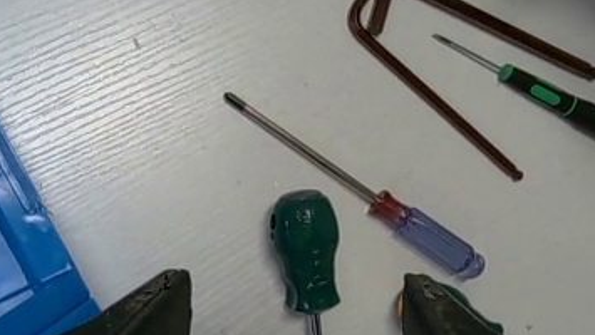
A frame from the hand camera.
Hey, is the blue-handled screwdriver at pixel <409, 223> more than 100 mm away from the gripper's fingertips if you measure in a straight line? yes
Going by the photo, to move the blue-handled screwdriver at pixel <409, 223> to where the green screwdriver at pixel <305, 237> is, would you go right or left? left
